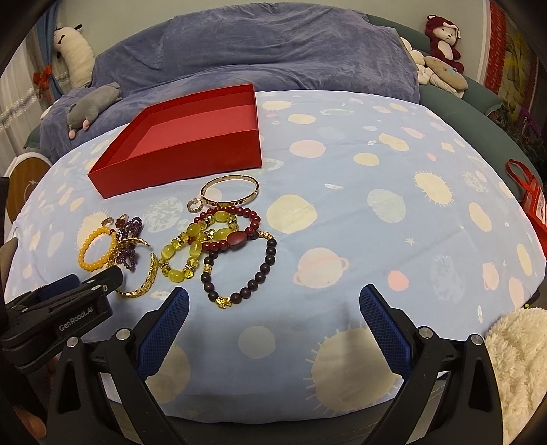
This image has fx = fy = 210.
Input: The point at (145, 247) — depth? Answer in a sentence.
Output: Its depth is about 18.2 cm.
Input: Quick one: the point at (336, 378) nearer the lens than the point at (339, 134)? Reply YES or NO.
Output: YES
Input: camera distance: the point at (134, 343) less than the point at (140, 107)? Reply YES or NO.
Output: YES
Input: Can you estimate how far the point at (336, 378) is from the point at (140, 107)? Tell me briefly.
Output: Somewhere around 115.4 cm.
Input: If I'm looking through this camera, how far away is the point at (274, 123)? Tell me briefly.
Output: 32.0 cm.
Input: what depth is the point at (104, 237) at
Tell me briefly.
Output: Looks like 19.2 cm.
